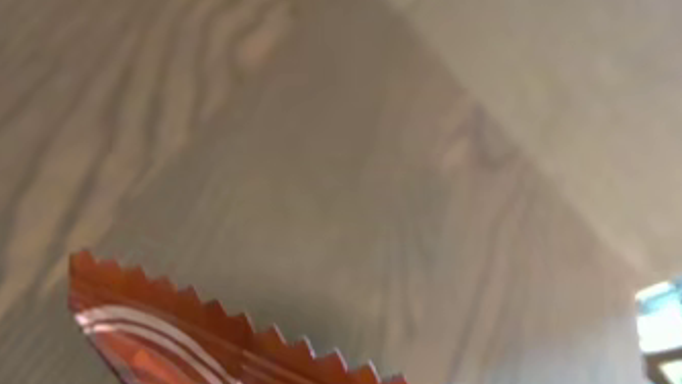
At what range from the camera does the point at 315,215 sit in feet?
1.325

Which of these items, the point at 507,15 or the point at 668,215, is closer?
the point at 507,15

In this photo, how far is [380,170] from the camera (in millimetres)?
489

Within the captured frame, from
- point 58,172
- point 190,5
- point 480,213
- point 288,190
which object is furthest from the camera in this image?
point 480,213

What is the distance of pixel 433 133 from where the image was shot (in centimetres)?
58.9

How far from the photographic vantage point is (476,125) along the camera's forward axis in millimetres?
667

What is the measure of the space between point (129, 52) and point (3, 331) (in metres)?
0.184

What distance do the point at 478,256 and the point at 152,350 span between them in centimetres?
46.9

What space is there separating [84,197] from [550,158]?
0.543 m

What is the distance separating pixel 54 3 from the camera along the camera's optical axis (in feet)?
1.100

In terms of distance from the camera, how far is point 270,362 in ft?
0.265

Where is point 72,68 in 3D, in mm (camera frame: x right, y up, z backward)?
(-133, 62, -320)

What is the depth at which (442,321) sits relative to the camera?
17.44 inches

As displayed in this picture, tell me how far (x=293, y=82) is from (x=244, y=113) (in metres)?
0.071

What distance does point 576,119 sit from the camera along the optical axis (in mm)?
692

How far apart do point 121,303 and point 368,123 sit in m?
0.440

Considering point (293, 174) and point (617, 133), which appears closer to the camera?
point (293, 174)

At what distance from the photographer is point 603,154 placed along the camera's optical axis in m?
0.705

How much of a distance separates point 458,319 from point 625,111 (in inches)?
12.94

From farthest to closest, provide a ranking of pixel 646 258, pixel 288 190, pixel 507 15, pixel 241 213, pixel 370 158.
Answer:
pixel 646 258
pixel 507 15
pixel 370 158
pixel 288 190
pixel 241 213

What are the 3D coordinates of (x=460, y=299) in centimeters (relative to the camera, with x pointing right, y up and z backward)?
(8.2, -7.6, -47.6)

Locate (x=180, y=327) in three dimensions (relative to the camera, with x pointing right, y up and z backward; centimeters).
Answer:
(-2.0, -1.7, -8.1)

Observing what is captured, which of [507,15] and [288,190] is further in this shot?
[507,15]
